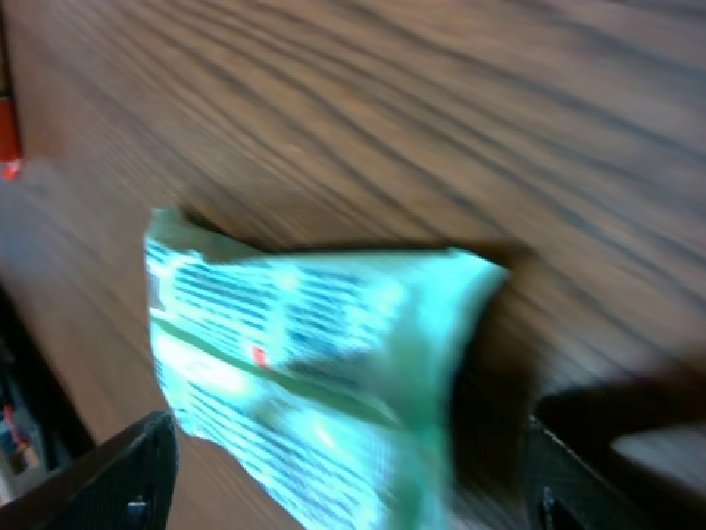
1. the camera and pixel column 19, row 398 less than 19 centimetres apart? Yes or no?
No.
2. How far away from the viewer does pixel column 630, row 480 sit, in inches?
Approximately 3.3 inches.
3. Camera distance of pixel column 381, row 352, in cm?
Approximately 9.3 centimetres.
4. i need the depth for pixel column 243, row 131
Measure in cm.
Approximately 13.5 centimetres.
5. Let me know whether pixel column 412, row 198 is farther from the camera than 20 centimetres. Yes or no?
No.
